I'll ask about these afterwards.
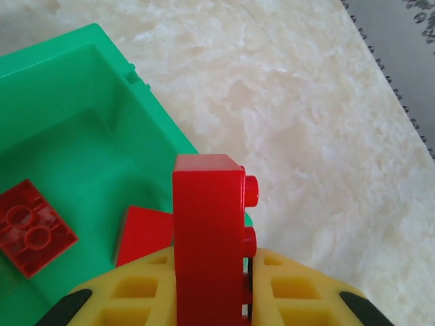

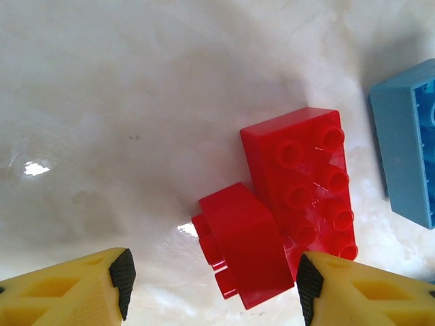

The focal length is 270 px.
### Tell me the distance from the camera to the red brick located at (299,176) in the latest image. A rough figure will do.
9 centimetres

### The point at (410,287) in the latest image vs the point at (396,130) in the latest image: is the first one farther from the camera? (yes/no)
No

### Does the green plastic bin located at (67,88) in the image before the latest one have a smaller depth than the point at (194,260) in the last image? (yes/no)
No

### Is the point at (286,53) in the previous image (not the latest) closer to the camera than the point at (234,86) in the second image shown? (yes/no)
No

